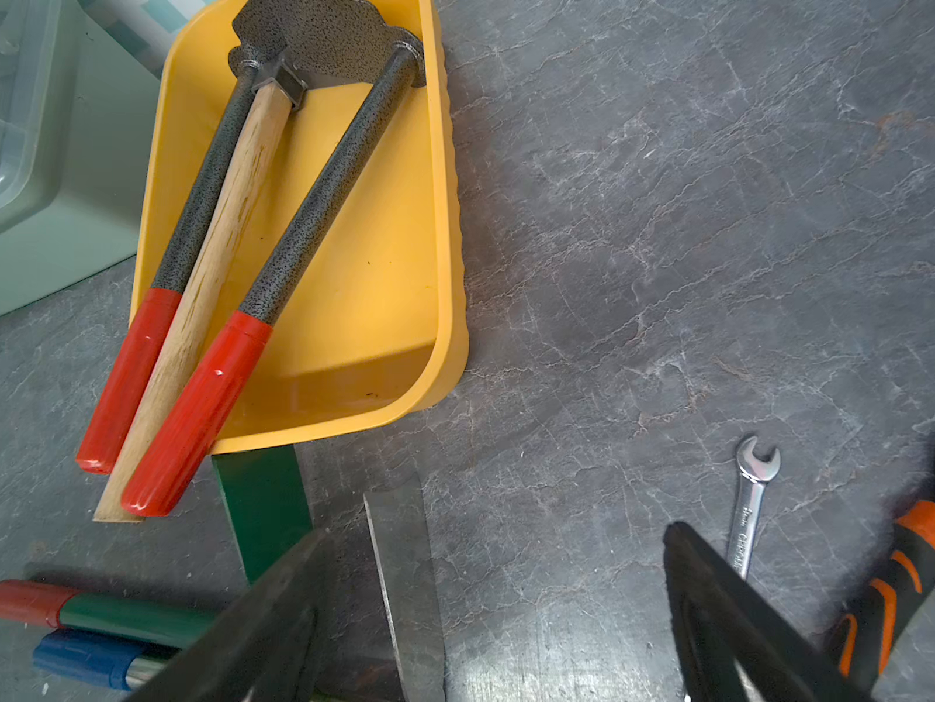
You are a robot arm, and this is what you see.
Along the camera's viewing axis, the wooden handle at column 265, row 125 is thirty-four centimetres out.
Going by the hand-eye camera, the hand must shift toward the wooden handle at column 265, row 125 up.
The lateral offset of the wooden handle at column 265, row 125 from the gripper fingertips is twenty centimetres to the left.
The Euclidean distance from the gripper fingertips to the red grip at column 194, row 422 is twenty centimetres.
